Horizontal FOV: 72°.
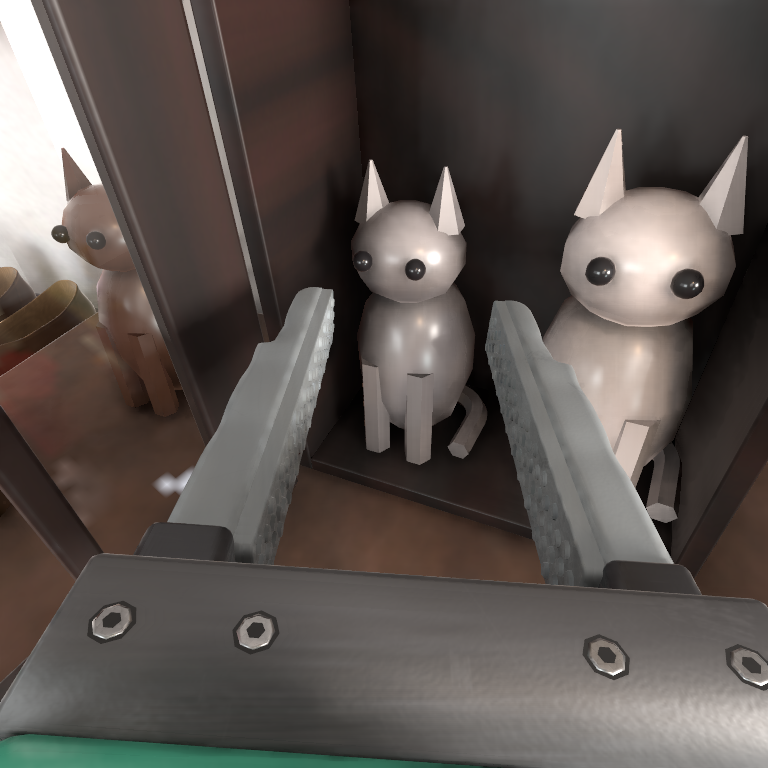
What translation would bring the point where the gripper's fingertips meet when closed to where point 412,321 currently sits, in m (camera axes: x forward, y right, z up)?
(0.038, 0.002, 0.004)

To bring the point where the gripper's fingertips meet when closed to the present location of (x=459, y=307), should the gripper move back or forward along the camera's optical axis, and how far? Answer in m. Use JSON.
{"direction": "forward", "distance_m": 0.047}

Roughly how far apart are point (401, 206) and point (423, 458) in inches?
4.27

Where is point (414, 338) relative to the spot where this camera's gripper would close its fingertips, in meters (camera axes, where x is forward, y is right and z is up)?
(0.039, 0.003, -0.003)

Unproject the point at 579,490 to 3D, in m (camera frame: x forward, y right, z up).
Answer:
(0.091, 0.034, -0.018)

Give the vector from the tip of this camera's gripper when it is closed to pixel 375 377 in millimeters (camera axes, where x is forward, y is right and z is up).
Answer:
(52, -12, -18)

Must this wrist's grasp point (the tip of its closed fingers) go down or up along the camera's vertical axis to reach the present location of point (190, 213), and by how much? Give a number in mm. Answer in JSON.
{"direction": "up", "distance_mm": 27}

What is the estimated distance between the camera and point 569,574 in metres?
0.083

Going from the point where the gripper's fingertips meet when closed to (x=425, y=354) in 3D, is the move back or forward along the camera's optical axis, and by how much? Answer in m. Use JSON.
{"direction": "forward", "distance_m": 0.041}

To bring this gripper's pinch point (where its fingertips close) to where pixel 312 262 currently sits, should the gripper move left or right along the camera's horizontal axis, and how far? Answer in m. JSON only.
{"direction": "left", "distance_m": 0.037}

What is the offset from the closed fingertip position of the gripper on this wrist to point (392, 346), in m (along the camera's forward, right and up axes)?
(0.041, -0.005, -0.006)

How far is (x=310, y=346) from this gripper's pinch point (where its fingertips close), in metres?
0.046

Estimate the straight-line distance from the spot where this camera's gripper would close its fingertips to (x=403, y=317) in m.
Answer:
0.038

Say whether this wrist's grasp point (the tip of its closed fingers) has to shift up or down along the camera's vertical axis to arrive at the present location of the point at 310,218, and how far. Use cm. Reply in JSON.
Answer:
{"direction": "up", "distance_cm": 4.2}

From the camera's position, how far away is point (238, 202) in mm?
172

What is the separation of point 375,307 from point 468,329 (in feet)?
0.135

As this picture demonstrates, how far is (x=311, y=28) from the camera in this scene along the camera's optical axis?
175 millimetres

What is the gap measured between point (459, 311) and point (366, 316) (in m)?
0.038

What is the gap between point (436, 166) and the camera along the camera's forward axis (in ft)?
0.711

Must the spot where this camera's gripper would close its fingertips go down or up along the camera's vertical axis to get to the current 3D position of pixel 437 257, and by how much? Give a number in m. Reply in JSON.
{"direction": "up", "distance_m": 0.023}
